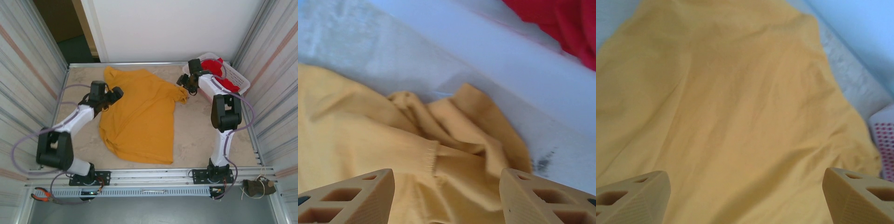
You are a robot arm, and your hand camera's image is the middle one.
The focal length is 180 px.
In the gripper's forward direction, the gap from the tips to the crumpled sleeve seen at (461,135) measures 0.050 m.
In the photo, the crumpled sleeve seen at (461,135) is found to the right of the gripper.
